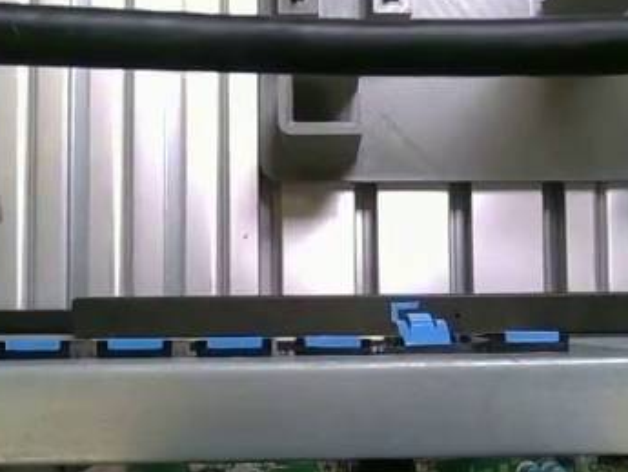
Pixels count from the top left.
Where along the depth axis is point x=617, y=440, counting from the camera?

4.7in.

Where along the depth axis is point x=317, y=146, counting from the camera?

10.7in.

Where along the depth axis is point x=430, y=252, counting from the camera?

11.7in.

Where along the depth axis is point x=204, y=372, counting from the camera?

4.8in.

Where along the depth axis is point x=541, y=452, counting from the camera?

4.8in.

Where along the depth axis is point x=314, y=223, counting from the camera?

11.8in.

